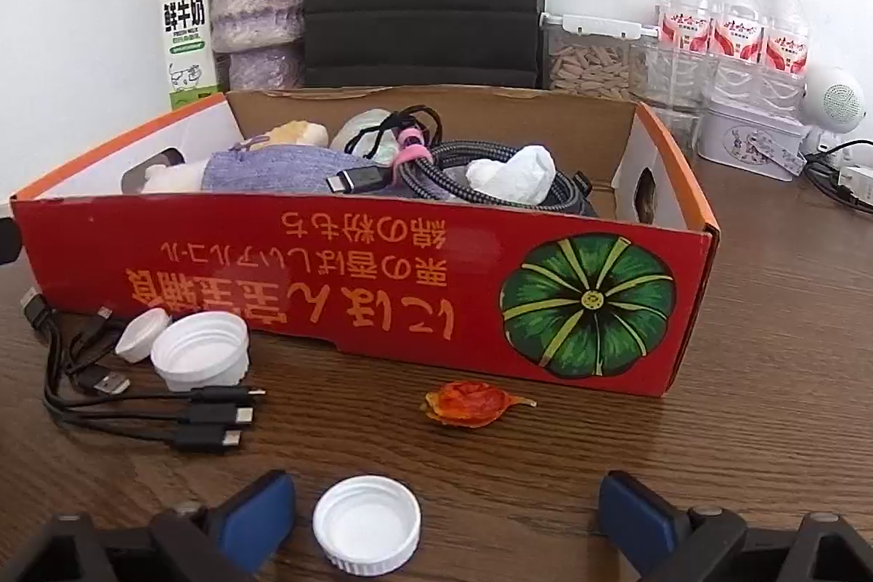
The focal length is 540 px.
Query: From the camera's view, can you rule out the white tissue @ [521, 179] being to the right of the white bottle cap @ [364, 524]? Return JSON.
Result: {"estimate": "no"}
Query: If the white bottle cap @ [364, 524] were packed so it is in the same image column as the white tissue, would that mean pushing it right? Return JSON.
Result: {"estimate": "yes"}
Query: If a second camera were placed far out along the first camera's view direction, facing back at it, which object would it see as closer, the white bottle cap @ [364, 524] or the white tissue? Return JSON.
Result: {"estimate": "the white tissue"}
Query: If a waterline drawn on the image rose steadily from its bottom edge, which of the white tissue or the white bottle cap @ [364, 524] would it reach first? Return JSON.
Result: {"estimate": "the white bottle cap"}
